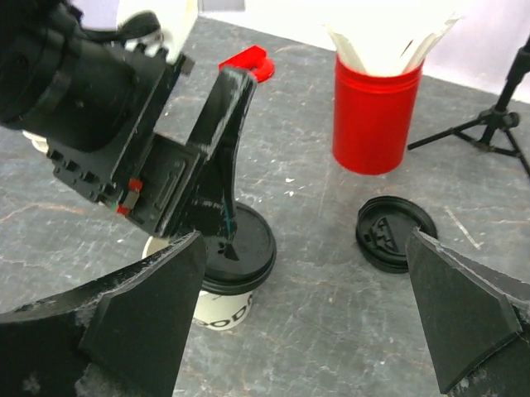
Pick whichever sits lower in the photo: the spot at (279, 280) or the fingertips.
The spot at (279, 280) is lower in the photo.

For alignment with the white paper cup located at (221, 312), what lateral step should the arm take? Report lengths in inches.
For the white paper cup located at (221, 312): 3.1in to the left.

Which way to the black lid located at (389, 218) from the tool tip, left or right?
The black lid located at (389, 218)? right.

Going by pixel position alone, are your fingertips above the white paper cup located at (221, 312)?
Yes.

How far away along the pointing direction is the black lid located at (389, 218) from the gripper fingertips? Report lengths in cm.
16.8cm ahead.

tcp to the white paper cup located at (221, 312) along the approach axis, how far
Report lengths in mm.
About 44mm.

